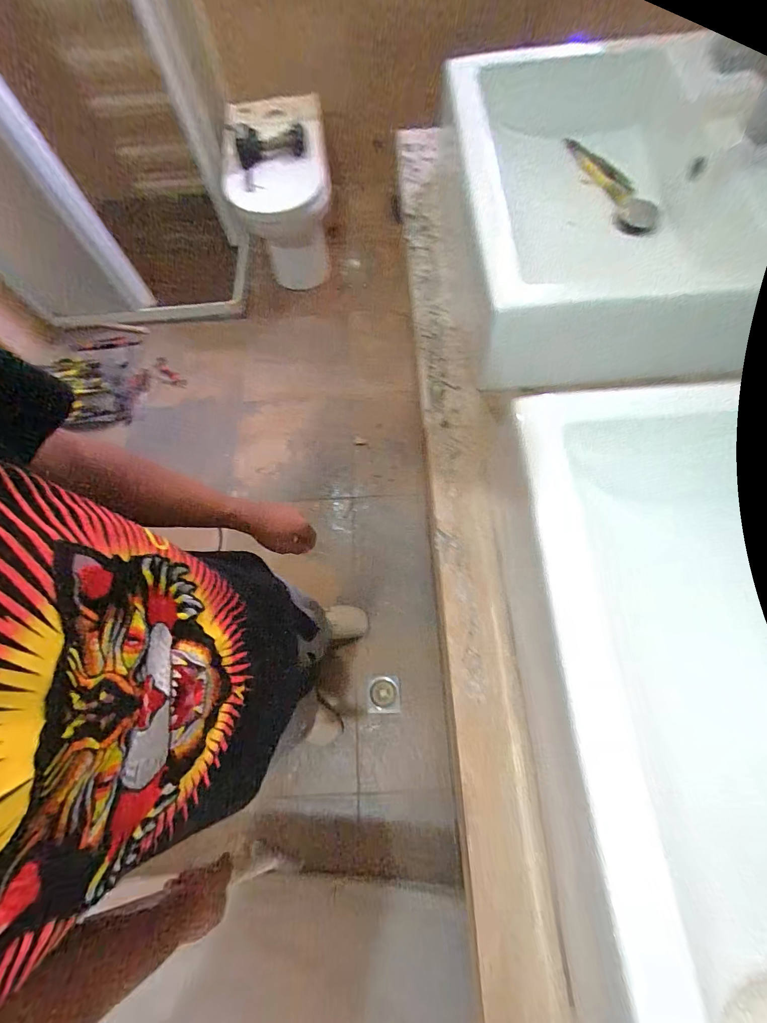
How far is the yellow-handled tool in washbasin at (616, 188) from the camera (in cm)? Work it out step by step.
Edge pixels: (563, 140), (655, 230)
Actual span: about 23.1 cm
Span in pixels = sqrt((655 - 563)^2 + (230 - 140)^2) = 129 px
Focal length: about 380 px
Distance from the camera = focal length * actual span / span in pixels = 380 * 23.1 / 129 = 68.0 cm
